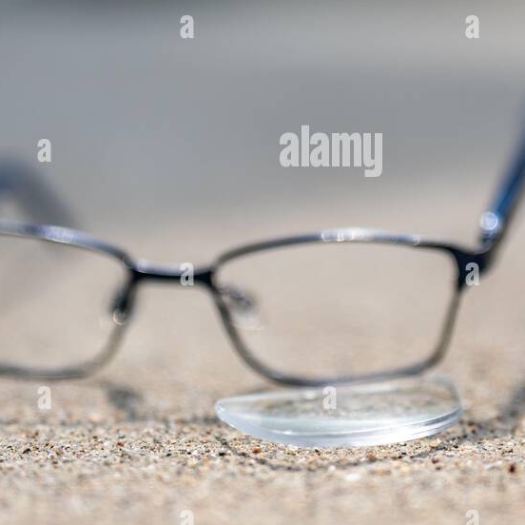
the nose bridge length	17 millimeters.
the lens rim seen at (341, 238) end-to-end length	53 millimeters.
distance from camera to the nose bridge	386 millimeters.
